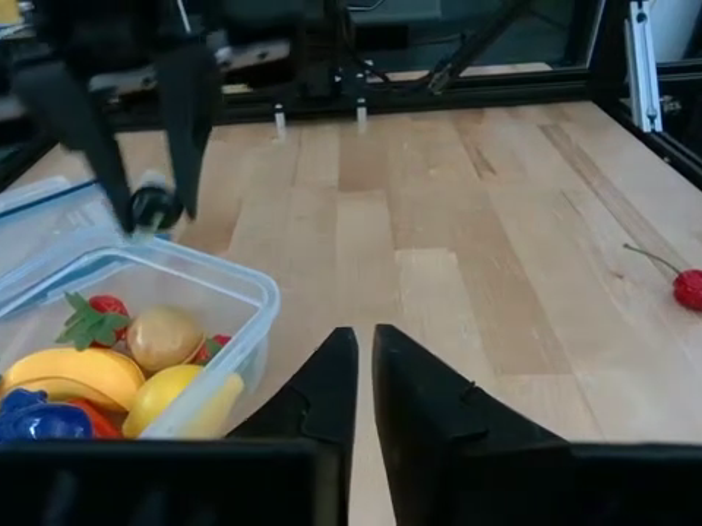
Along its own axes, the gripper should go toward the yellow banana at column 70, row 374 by 14.8 cm to the left and 8.7 cm down.
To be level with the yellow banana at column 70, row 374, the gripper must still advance 12.5 cm.
